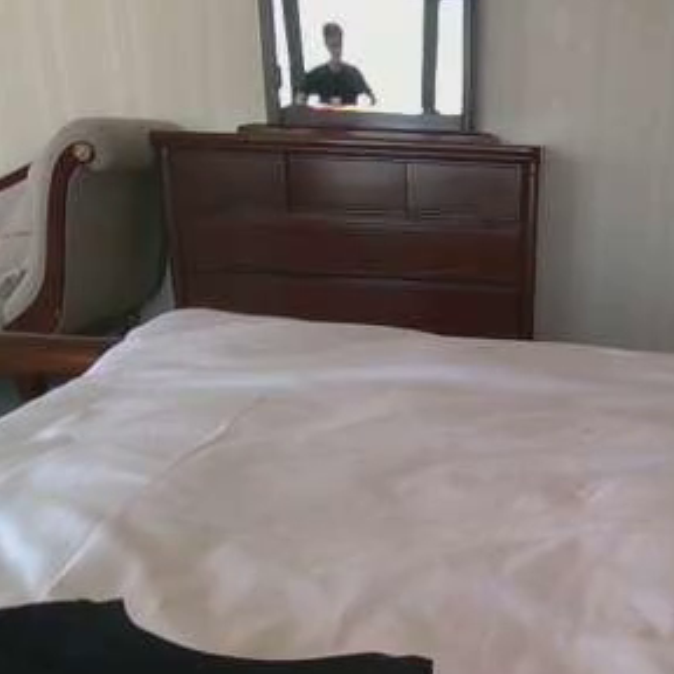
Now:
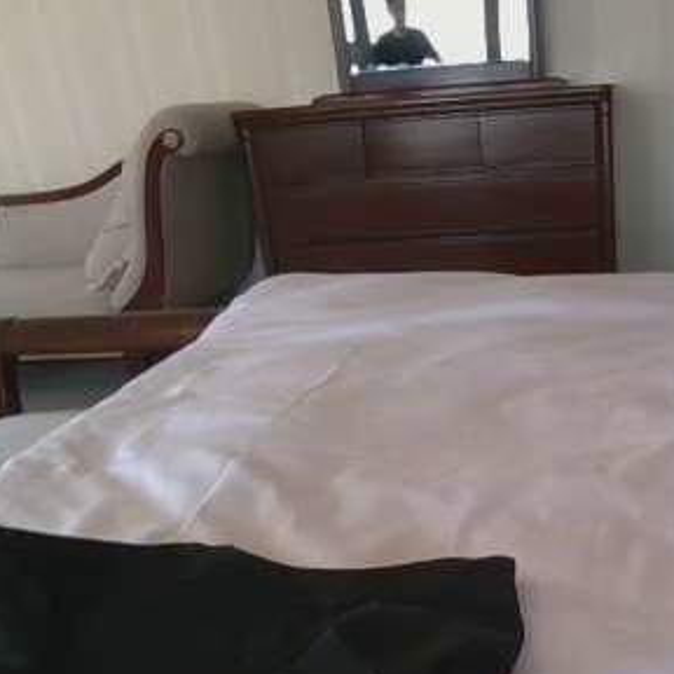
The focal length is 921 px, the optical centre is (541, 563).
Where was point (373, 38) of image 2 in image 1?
[306, 70]
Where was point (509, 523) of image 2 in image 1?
[393, 620]
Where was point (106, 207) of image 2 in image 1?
[6, 211]
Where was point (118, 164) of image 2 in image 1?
[23, 169]
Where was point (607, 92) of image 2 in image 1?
[535, 153]
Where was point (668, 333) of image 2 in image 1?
[576, 415]
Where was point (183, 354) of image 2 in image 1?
[64, 391]
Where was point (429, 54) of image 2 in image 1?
[363, 92]
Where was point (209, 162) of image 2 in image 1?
[121, 179]
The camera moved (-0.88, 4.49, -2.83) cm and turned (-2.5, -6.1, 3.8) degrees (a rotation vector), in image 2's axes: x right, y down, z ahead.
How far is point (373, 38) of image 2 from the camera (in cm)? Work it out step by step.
Match in image 1: (306, 70)
Lens distortion: small
Without the rotation = (306, 70) rotated by (2.5, 6.1, -3.8) degrees = (370, 43)
Disparity in y = 43 − 38 = 5 px, too small to triangulate
Depth by eye ≈ 304.8 cm
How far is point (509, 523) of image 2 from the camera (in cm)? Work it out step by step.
Match in image 1: (393, 620)
Lens distortion: small
Without the rotation = (393, 620) rotated by (2.5, 6.1, -3.8) degrees = (495, 586)
Disparity in y = 586 − 523 = 63 px
Pixels from centre = 586 − 563 = 23 px
Depth = (focal length × move down − pixels from centre × move ahead) / disparity = (921 × 4.49 − 23 × (-2.83)) / 63 = (4135.29 − (-65.09)) / 63 = 4200.38 / 63 = 66.7 cm
